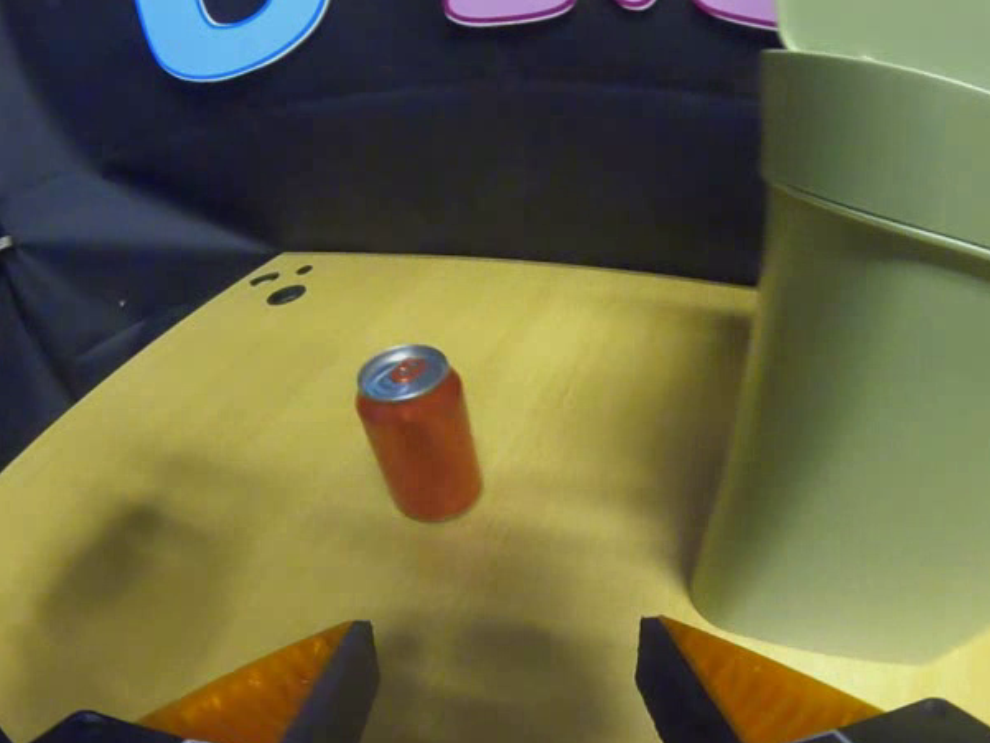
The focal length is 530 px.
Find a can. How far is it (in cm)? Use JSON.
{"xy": [419, 432], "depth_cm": 28.6}
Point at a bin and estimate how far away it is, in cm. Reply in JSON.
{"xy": [926, 427], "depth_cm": 11.8}
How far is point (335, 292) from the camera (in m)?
0.632
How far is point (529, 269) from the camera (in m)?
0.606
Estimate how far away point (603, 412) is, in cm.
39.8
